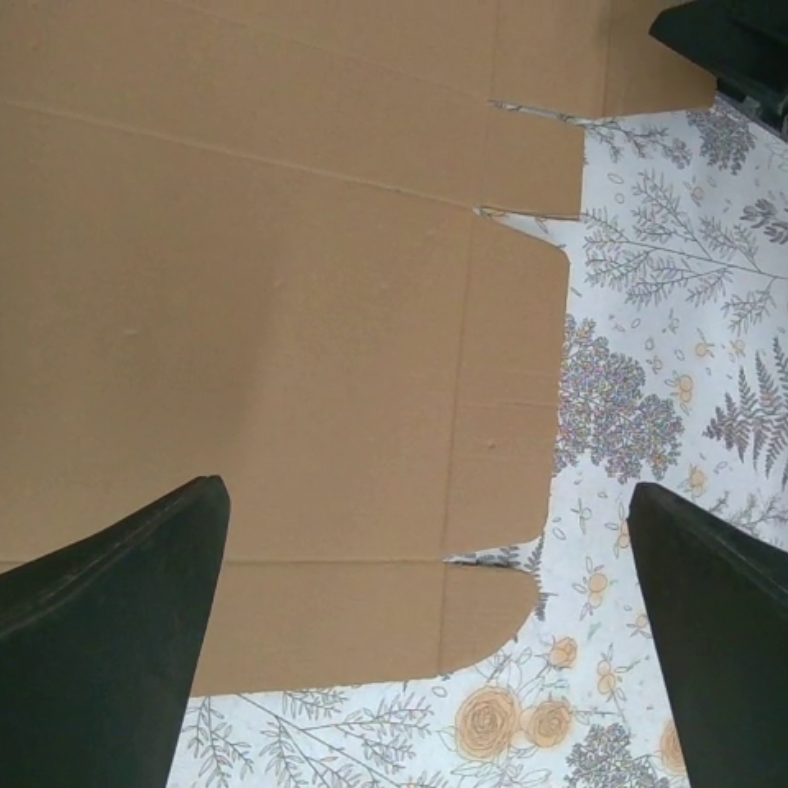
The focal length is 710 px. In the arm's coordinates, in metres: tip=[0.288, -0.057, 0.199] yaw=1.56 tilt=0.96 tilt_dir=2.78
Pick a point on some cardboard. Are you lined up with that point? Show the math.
Cardboard: pixel (132, 266)
Spot straight below the gripper: (251, 445)
Offset right in the picture ~ -0.051 m
Offset up in the picture ~ 0.077 m
Picture right, in the arm's axes = (cos(yaw), sin(yaw)) = (cos(1.56), sin(1.56)) = (0.011, 1.000)
Picture up, in the arm's axes = (-sin(yaw), cos(yaw)) = (-1.000, 0.011)
Move = offset right * picture right + offset up * picture up = -0.051 * (0.011, 1.000) + 0.077 * (-1.000, 0.011) = (-0.078, -0.050) m
Target = tip + move = (0.288, -0.057) + (-0.078, -0.050) = (0.210, -0.107) m
Distance to move = sqrt((-0.078)**2 + (-0.050)**2) = 0.093 m
Lined up (within 0.02 m)? 0.093 >= 0.02, so no
